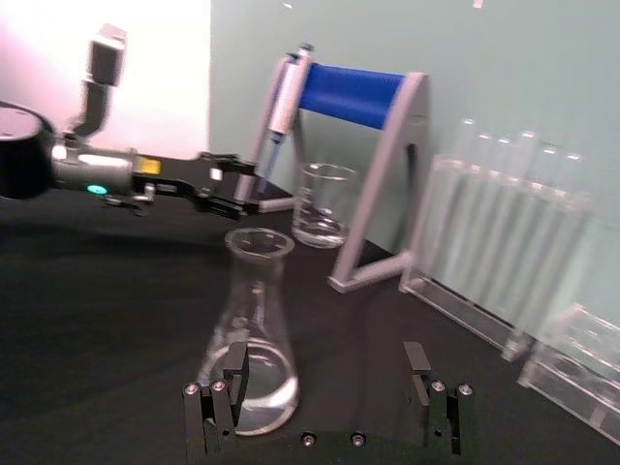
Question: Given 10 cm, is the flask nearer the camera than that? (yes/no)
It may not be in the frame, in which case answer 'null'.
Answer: no

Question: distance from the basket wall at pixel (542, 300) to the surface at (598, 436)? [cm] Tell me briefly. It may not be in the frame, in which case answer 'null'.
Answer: null

